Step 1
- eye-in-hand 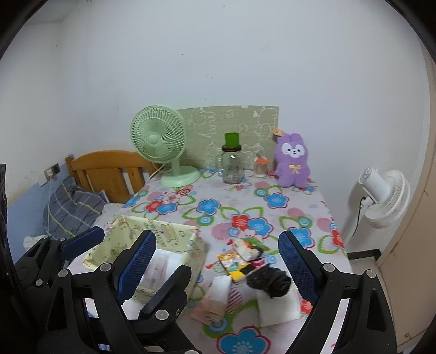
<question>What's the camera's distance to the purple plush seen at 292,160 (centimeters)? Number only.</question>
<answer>56.7</answer>
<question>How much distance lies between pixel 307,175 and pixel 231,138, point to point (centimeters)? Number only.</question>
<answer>32.0</answer>
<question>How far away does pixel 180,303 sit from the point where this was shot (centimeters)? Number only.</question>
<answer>7.9</answer>
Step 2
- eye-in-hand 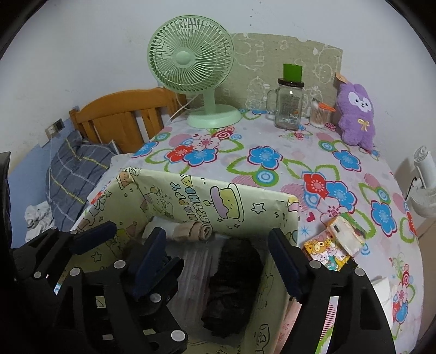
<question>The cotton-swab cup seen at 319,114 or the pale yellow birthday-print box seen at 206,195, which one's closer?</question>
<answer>pale yellow birthday-print box</answer>
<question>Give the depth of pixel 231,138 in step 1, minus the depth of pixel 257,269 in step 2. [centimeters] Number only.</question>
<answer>42.2</answer>
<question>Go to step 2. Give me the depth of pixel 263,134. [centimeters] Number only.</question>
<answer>41.1</answer>
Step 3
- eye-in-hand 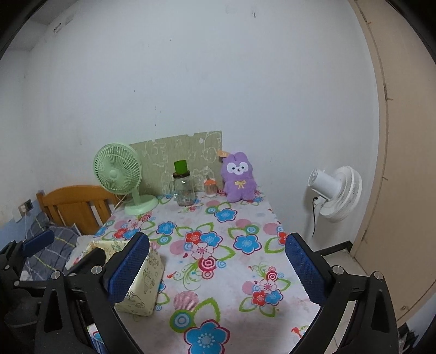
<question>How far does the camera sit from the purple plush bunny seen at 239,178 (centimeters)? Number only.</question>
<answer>68.7</answer>
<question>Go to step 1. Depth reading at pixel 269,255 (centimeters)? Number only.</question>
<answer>34.4</answer>
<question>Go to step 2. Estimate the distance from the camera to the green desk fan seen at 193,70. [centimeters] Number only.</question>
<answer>31.1</answer>
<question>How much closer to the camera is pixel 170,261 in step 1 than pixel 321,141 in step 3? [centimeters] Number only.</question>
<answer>41.3</answer>
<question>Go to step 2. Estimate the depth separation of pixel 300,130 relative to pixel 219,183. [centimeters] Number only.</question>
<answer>26.8</answer>
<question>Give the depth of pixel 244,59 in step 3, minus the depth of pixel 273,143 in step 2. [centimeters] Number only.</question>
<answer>22.0</answer>
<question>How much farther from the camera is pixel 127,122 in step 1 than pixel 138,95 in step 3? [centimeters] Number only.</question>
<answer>10.3</answer>
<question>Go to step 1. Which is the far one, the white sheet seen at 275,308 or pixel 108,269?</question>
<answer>white sheet seen at 275,308</answer>
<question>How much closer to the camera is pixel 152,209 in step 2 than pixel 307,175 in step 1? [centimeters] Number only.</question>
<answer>34.3</answer>
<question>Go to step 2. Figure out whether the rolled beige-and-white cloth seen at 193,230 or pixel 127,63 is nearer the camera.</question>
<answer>rolled beige-and-white cloth seen at 193,230</answer>
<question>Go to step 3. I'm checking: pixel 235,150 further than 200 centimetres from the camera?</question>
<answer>Nope</answer>
